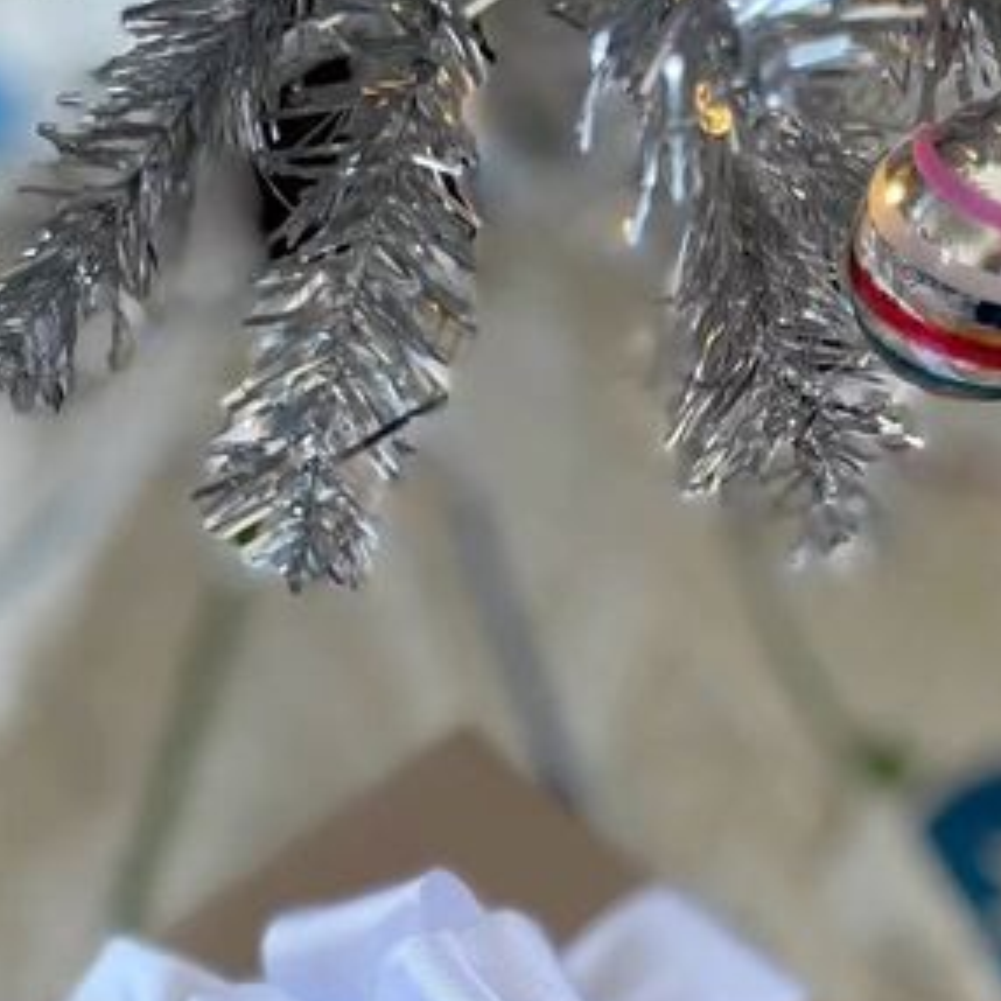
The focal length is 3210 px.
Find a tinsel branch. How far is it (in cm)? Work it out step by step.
Location: (355, 302)
Endpoints: (285, 575), (439, 8)
Size in the image = sqrt((439 - 285)^2 + (575 - 8)^2) = 588 px
Physical size: about 13.5 cm
Depth = focal length * physical size / size in the image = 3210 * 13.5 / 588 = 73.7 cm
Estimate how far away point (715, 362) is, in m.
0.74
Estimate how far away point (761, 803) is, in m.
1.04
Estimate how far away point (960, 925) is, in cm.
99.7
